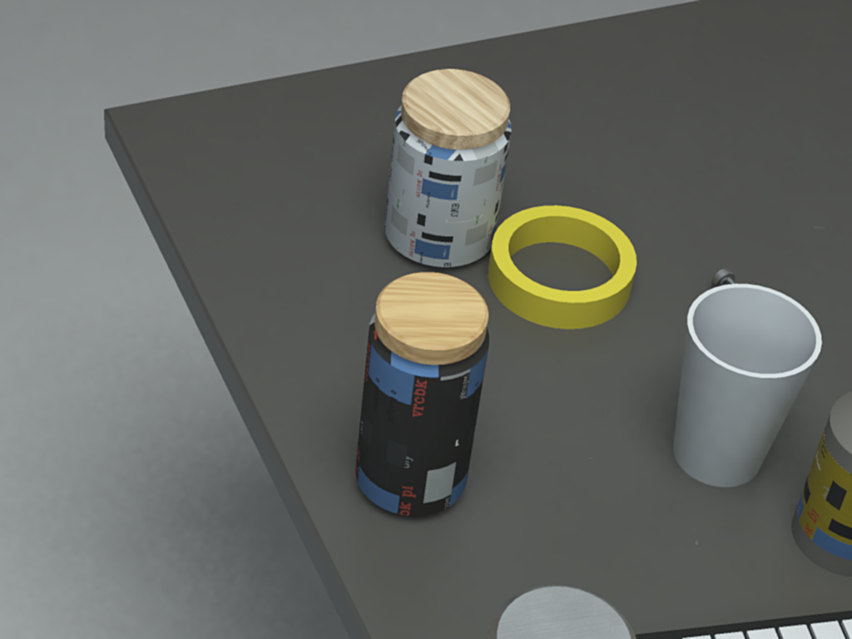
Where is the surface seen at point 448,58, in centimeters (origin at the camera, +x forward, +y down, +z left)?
(140.3, -20.3, -1.8)

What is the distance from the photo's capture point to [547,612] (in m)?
0.89

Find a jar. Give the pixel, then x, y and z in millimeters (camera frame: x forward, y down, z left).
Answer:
(421, 393), at (987, 40, 2)

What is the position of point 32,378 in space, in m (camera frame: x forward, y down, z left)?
(1.968, 0.064, 0.428)

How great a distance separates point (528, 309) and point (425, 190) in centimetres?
10.4

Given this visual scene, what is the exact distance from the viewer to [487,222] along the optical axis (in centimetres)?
120.8

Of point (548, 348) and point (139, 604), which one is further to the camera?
point (139, 604)

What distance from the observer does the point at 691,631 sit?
3.298 feet

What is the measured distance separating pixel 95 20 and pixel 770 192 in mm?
1375

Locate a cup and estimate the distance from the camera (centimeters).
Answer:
(730, 398), 104.1 centimeters

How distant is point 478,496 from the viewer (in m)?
1.08

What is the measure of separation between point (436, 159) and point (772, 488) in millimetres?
295

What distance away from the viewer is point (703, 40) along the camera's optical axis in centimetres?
145.4

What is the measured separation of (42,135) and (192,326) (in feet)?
1.29

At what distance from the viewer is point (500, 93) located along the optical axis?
46.38 inches

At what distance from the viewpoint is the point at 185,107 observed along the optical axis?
4.357 feet

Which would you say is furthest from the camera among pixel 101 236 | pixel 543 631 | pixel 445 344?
pixel 101 236

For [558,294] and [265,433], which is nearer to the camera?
[265,433]

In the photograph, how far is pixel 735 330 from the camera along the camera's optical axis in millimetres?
1096
